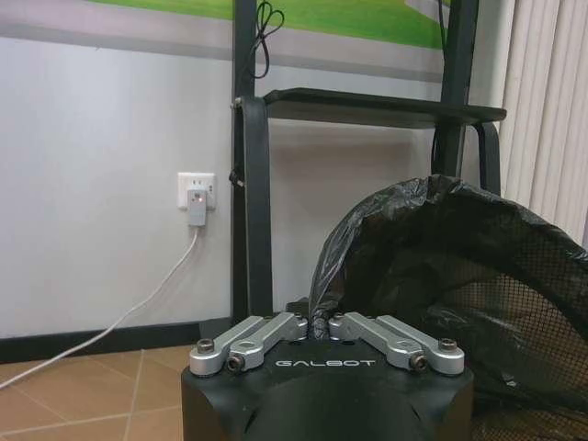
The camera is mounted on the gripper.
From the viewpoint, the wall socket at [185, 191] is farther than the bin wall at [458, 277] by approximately 570 millimeters.
